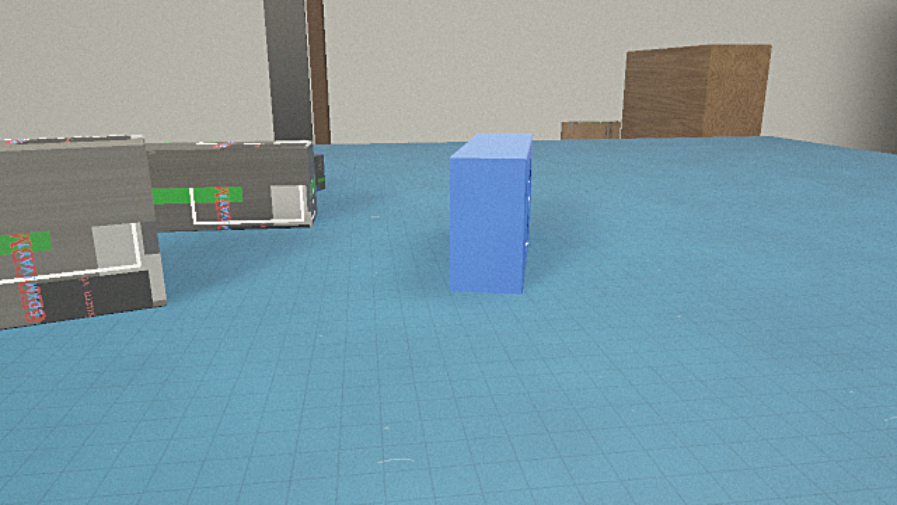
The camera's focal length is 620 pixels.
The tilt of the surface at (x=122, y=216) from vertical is 0°.
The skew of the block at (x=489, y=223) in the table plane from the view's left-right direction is 81°.
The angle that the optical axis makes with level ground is 16°.
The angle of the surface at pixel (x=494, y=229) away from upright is 0°.
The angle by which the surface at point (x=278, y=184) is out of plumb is 0°.
